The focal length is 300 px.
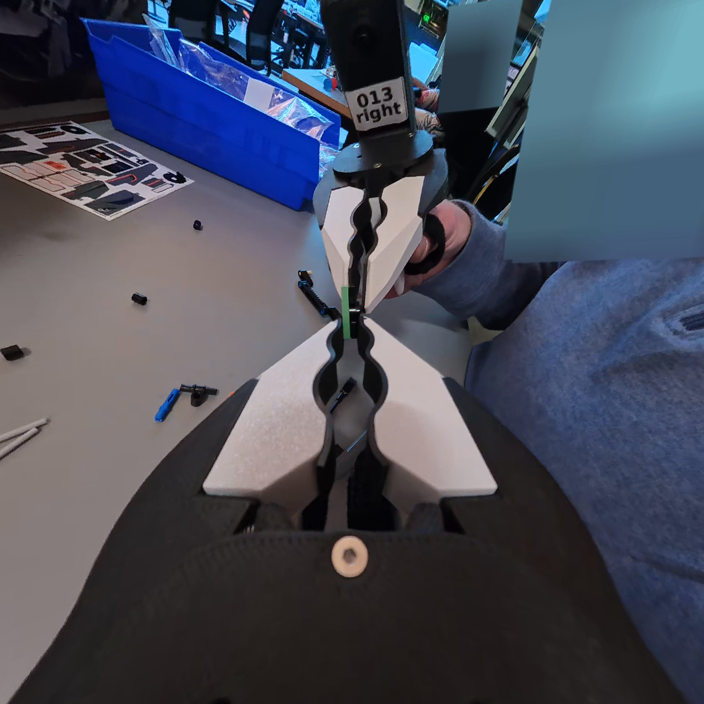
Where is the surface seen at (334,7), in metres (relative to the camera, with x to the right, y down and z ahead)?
(-0.010, -0.185, 0.158)

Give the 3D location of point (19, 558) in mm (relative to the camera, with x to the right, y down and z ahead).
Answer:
(-151, 94, 134)

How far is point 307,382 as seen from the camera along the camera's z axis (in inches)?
3.65

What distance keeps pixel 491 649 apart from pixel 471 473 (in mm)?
30

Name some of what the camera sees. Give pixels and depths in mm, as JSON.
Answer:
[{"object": "blue bin", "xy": [213, 125], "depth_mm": 381}, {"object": "sticker sheet", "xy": [76, 167], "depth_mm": 321}]

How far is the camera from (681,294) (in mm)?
180

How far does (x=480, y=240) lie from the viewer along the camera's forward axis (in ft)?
0.901

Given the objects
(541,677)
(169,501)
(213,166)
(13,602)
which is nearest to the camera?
(541,677)

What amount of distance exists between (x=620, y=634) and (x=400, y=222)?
169mm

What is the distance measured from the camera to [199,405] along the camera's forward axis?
0.685ft

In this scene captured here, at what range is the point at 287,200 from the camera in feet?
1.451

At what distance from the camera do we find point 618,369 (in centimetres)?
19.2

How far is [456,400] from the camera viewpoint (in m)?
0.086

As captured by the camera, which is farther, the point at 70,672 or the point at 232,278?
the point at 232,278

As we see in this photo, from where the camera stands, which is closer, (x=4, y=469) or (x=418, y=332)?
(x=4, y=469)

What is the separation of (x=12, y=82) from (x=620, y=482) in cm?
67.8

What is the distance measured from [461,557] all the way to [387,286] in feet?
0.425

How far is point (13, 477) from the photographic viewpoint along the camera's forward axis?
150mm
